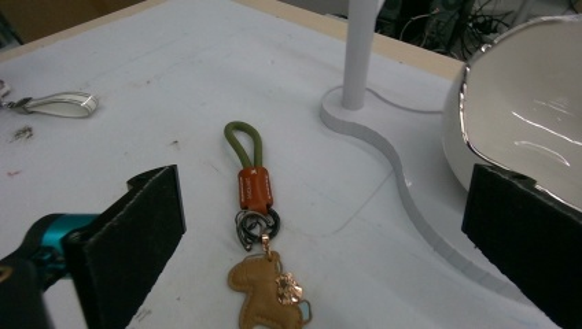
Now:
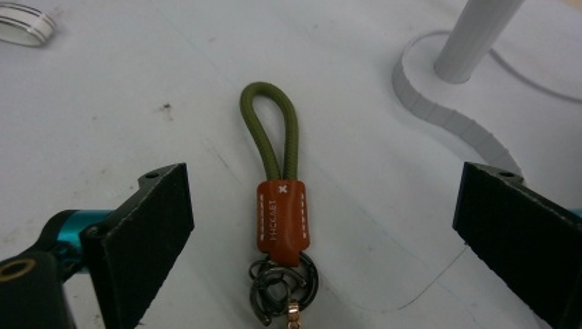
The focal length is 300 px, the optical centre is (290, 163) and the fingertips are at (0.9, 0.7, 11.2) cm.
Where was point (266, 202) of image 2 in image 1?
[244, 179]
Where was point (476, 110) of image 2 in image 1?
[368, 121]
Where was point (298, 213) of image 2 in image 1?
[264, 185]
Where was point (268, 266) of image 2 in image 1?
[247, 215]
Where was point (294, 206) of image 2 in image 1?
[261, 180]
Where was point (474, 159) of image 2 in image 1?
[373, 151]
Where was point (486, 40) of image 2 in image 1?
[360, 82]
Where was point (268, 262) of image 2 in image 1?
[247, 211]
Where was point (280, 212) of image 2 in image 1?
[253, 184]
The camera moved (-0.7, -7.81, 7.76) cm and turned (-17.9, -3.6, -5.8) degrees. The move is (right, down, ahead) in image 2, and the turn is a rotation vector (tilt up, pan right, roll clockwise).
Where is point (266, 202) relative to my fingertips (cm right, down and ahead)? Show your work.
Same point in image 1: (244, 179)
Lens distortion: small
With the camera's turn undone = (244, 179) rotated by (17.9, 3.6, 5.8) degrees = (265, 80)
Shift in y = 80 - 202 = -122 px
Pixels from centre = 80 - 163 = -83 px
Depth = (focal length * move down - pixels from centre * move ahead) / shift = (300 * (-7.81) - (-83) * 7.76) / (-122) = (-2343 - (-644.08)) / (-122) = -1698.92 / (-122) = 13.9 cm
Right of the camera = (x - centre x) * depth / focal length = (266 - 290) * 13.9 / 300 = -1.1 cm
Down from the camera = (y - centre y) * depth / focal length = (202 - 163) * 13.9 / 300 = 1.8 cm
From the fingertips = (right, down, depth) - fingertips = (-1.1, 1.8, 13.9) - (0.9, 0.7, 11.2) = (-2.0, 1.1, 2.7) cm
Between the fingers? no
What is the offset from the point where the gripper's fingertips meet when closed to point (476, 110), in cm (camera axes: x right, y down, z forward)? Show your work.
Same point in image 1: (368, 121)
Lens distortion: small
With the camera's turn undone = (368, 121) rotated by (17.9, 3.6, 5.8) degrees = (407, 26)
Shift in y = 26 - 110 = -84 px
Pixels from centre = 26 - 163 = -137 px
Depth = (focal length * move down - pixels from centre * move ahead) / shift = (300 * (-7.81) - (-137) * 7.76) / (-84) = (-2343 - (-1063.12)) / (-84) = -1279.88 / (-84) = 15.2 cm
Right of the camera = (x - centre x) * depth / focal length = (476 - 290) * 15.2 / 300 = 9.4 cm
Down from the camera = (y - centre y) * depth / focal length = (110 - 163) * 15.2 / 300 = -2.7 cm
From the fingertips = (right, down, depth) - fingertips = (9.4, -2.7, 15.2) - (0.9, 0.7, 11.2) = (8.5, -3.4, 4.0) cm
Between the fingers? no
